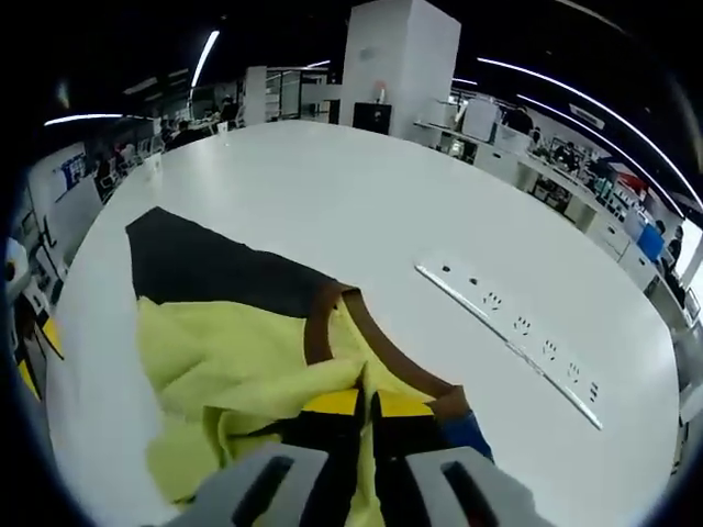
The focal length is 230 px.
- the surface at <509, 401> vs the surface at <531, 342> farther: the surface at <531, 342>
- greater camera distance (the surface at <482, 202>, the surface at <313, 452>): the surface at <482, 202>
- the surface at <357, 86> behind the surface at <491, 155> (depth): 47.3 cm
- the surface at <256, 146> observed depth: 62.2 cm
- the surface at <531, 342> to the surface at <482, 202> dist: 33.2 cm
